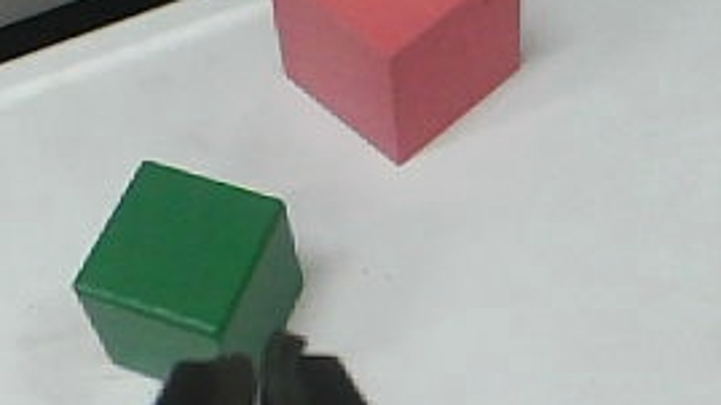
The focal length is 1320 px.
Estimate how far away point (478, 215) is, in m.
0.426
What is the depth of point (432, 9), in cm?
40.2
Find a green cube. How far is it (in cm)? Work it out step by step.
Pixel: (188, 274)
Opposite edges: (94, 247), (287, 312)
Apparent span = sqrt((287 - 94)^2 + (312 - 247)^2) = 204 px
Real span: about 6.3 cm
Distance from the camera = focal length * real span / apparent span = 1320 * 6.3 / 204 = 40.8 cm
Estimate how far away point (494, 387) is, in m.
0.393
